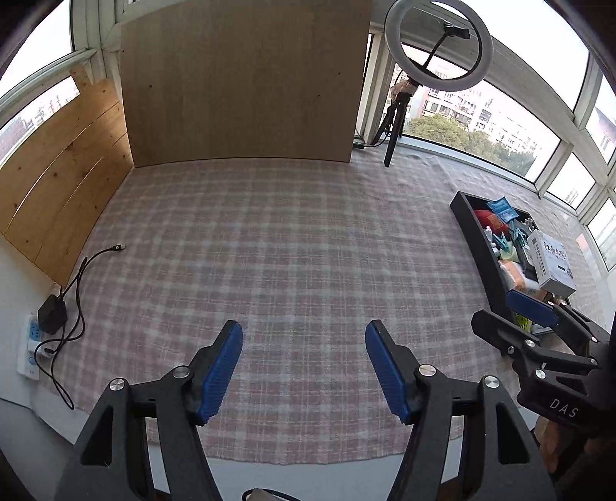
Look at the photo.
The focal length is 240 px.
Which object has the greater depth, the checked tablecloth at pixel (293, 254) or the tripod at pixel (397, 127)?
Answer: tripod
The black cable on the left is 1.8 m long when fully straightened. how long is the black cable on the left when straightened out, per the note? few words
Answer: 1.8 m
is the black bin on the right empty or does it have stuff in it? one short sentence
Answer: The black bin is full of assorted items.
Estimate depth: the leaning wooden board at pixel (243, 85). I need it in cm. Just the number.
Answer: 36.7
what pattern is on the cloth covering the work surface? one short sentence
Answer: It has a checked, plaid-like pattern.
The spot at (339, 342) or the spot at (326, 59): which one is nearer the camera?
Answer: spot at (339, 342)
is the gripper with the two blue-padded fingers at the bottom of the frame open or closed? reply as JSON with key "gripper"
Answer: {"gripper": "open"}
